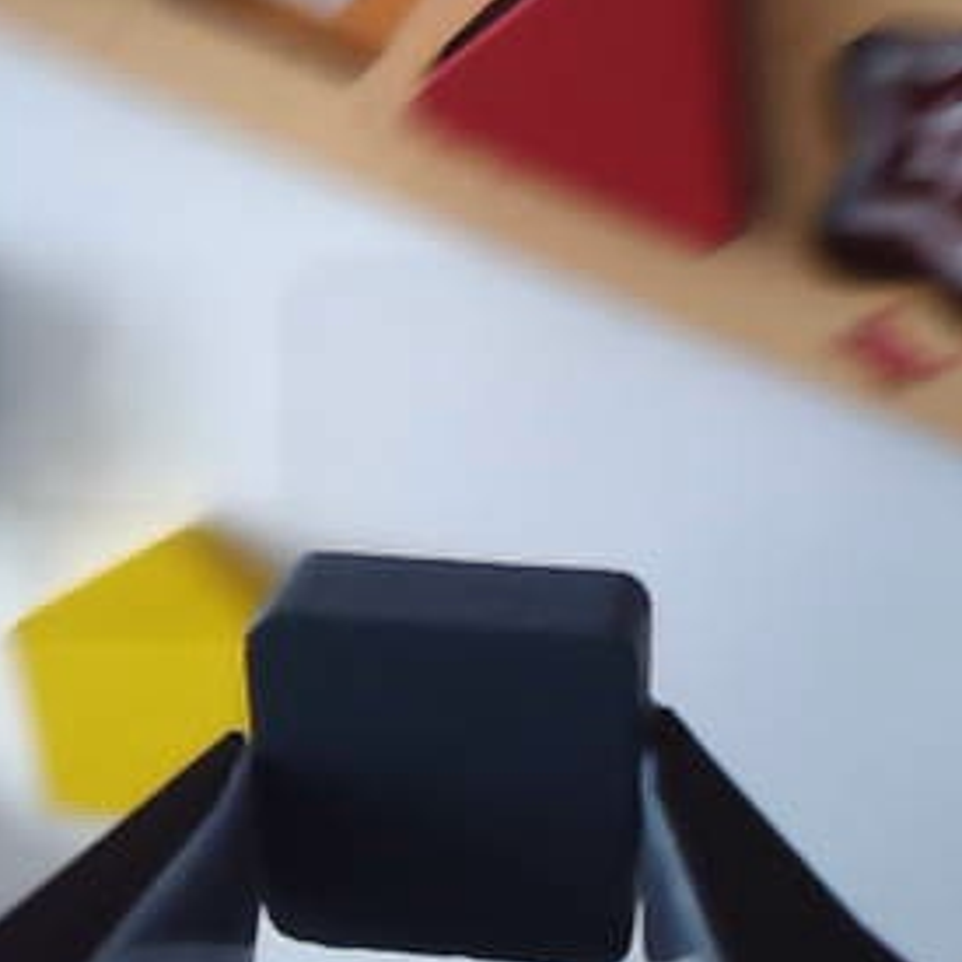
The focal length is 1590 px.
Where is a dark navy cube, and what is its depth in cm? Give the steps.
Pixel: (446, 711)
Endpoints: (430, 950), (456, 566)
Size in the image = √((456 − 430)² + (950 − 566)²) = 385 px
True size ≈ 2.9 cm
Distance = focal length × true size ÷ size in the image = 1590 × 2.9 ÷ 385 = 12.0 cm
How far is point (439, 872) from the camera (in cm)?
12.0
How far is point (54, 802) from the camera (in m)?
0.19
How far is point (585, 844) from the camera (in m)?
0.12
